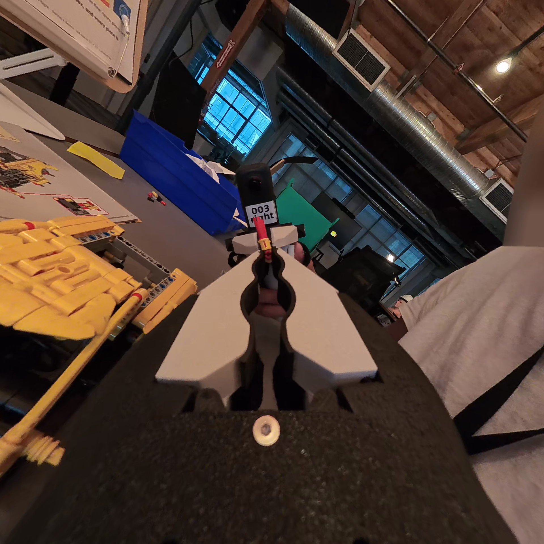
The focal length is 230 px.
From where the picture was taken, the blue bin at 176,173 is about four hundred eighty-six millimetres away.
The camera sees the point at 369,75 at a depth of two thousand eight hundred sixty-two millimetres.
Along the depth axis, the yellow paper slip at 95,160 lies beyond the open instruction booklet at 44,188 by one hundred forty-five millimetres.
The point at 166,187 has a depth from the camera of five hundred one millimetres.
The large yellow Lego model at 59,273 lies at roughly one hundred ten millimetres from the camera.
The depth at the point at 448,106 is three thousand three hundred thirty millimetres.
